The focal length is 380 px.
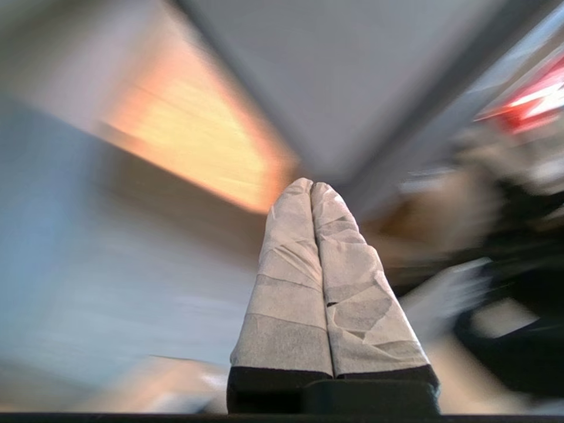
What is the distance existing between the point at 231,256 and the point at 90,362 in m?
0.561

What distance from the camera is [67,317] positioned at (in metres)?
0.993

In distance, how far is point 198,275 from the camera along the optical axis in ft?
4.168

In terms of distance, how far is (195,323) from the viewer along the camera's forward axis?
1.158 metres

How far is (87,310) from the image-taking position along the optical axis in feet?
3.386

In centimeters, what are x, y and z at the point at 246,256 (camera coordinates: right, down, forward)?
(-13.9, 16.5, 140.4)

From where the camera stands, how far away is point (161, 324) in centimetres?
110.6

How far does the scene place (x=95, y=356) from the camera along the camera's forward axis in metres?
0.972

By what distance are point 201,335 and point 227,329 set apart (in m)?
0.085

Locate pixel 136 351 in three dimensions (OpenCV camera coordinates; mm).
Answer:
(-401, 379, 1025)

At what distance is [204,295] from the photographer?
4.047 feet

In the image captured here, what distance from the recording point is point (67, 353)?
0.942 metres

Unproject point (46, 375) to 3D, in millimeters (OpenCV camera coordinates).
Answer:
(-565, 391, 896)

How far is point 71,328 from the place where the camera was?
0.986 m
